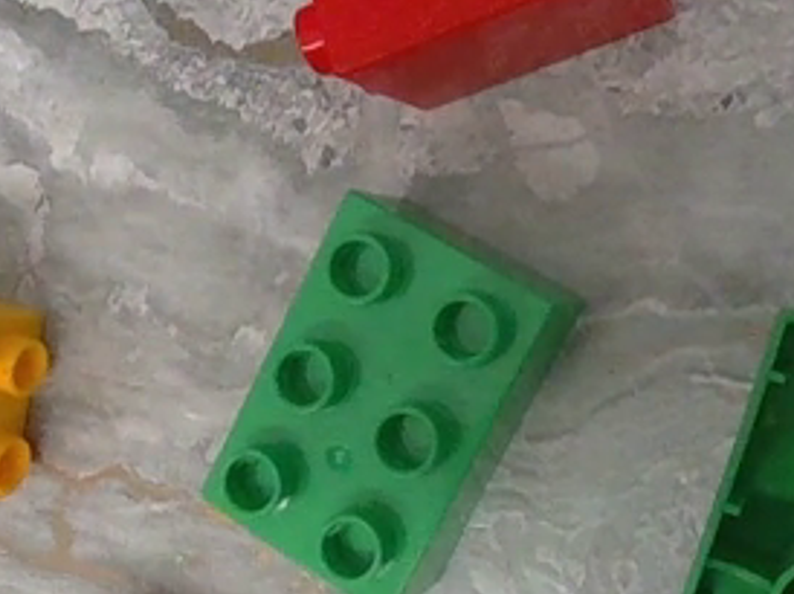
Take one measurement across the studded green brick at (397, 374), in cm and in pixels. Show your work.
True size ≈ 4.8 cm
Edge pixels: (298, 559), (470, 240)
Apparent size = √((470 − 298)² + (559 − 240)²) = 362 px
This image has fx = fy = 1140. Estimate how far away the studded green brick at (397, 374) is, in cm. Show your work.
Distance = focal length × true size ÷ apparent size = 1140 × 4.8 ÷ 362 = 15.1 cm
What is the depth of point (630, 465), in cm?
15.6
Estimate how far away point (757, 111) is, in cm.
15.1
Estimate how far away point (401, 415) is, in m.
0.146
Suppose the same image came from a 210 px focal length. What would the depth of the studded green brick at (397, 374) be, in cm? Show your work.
Distance = focal length × true size ÷ apparent size = 210 × 4.8 ÷ 362 = 2.8 cm
